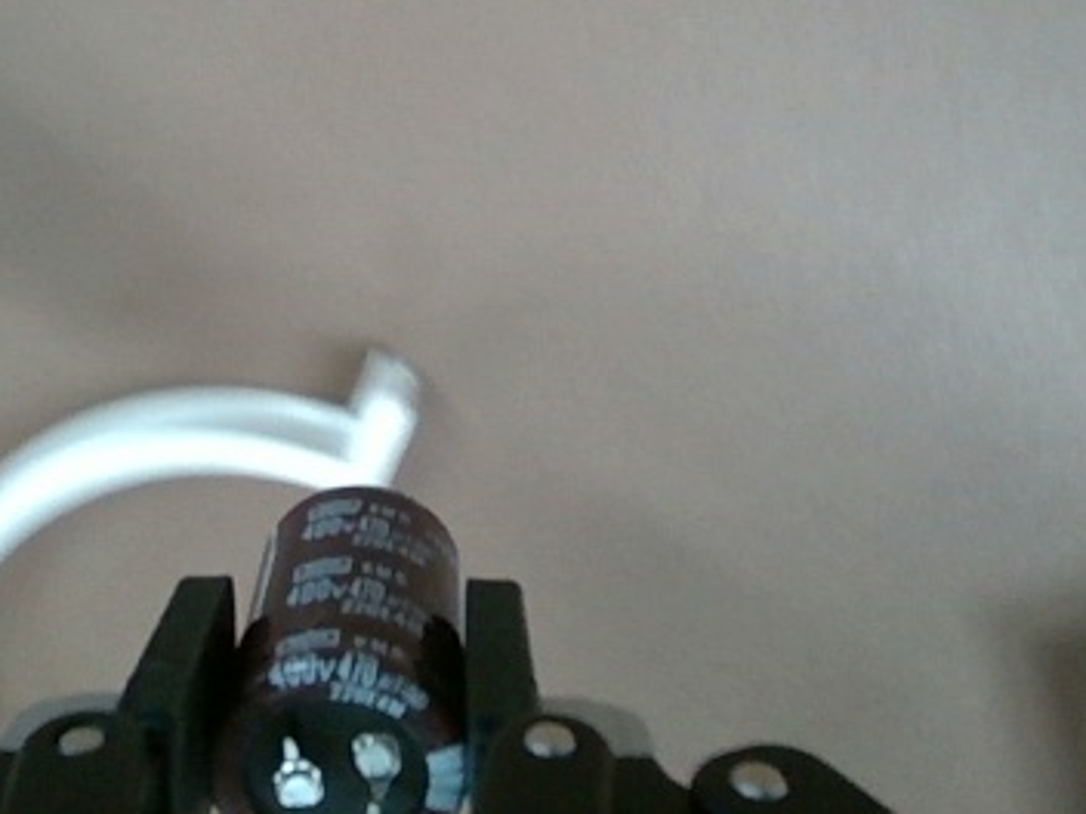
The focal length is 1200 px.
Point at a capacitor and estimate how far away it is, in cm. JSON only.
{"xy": [337, 766], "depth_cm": 13.2}
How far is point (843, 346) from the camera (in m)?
0.284
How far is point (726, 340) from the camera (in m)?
0.283
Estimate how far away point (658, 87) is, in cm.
27.0
